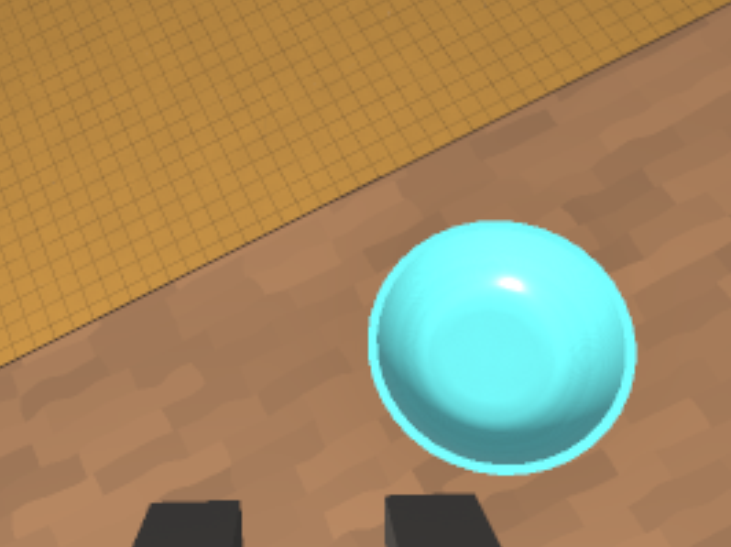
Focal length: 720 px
Find the depth of the bowl at x=501, y=347.
A: 20.9 in
B: 10.0 in
B
Taking depth into account, what's the distance between the point at x=322, y=419 and the bowl at x=501, y=347?
A: 4.8 in
B: 2.6 in
B
Distance, the point at x=48, y=48 to the point at x=619, y=523?
A: 33.6 in
B: 60.8 in
C: 18.5 in
D: 10.2 in
B
What's the distance from my viewpoint to the point at x=31, y=226?
A: 52.7 in
B: 74.4 in
A
Depth reading at the point at x=347, y=138?
A: 84.8 in
B: 53.5 in
B
For this image, determine the depth of the point at x=48, y=48.
A: 58.0 in
B: 41.1 in
A
Which is more close to camera, the point at x=322, y=419 or the point at x=64, y=191?
A: the point at x=322, y=419
B: the point at x=64, y=191
A
